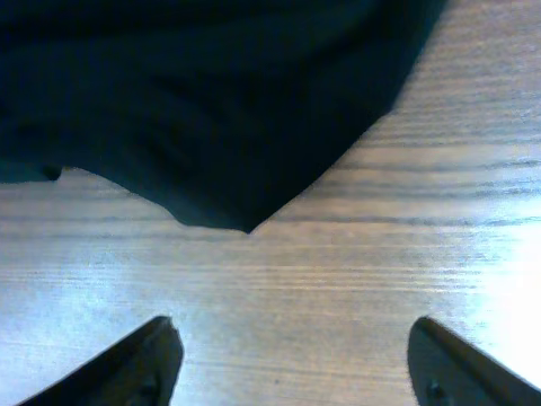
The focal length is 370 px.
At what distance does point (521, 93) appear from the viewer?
0.350 ft

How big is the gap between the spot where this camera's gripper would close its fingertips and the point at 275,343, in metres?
0.078

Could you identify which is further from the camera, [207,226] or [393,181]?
[207,226]

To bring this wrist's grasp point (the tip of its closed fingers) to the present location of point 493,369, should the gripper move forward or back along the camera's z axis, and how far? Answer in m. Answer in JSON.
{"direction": "back", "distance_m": 0.031}

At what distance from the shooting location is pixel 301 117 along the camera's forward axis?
0.425 ft

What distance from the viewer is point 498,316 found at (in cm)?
13.1

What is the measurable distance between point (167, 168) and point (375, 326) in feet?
0.352

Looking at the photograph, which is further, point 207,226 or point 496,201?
point 207,226

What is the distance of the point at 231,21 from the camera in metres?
0.126

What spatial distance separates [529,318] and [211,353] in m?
0.138

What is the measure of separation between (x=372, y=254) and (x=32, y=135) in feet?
0.508

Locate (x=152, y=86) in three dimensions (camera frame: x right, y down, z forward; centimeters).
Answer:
(-4.5, -4.5, 14.3)

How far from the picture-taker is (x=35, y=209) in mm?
183

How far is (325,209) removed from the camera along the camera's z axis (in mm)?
138

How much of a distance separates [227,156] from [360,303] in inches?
3.14

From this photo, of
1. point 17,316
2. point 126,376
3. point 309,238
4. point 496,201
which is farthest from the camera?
point 17,316

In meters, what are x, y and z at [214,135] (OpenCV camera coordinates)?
(-0.021, -0.026, 0.143)

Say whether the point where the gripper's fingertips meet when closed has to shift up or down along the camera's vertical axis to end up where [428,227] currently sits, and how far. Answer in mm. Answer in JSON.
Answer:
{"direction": "up", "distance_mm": 26}

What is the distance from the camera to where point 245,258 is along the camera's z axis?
0.513 feet

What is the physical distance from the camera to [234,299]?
0.542 feet

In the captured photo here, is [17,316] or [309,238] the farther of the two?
[17,316]

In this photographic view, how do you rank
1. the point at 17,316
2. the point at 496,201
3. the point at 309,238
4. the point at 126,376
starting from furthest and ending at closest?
1. the point at 17,316
2. the point at 309,238
3. the point at 496,201
4. the point at 126,376

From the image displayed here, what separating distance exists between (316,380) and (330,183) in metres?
0.095

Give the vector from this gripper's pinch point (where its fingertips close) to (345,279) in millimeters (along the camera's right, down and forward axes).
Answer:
(25, -4, 51)

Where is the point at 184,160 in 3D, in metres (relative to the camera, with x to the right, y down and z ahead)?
(-0.034, -0.017, 0.149)

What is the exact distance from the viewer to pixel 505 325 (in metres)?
0.132

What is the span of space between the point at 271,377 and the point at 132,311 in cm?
7.6
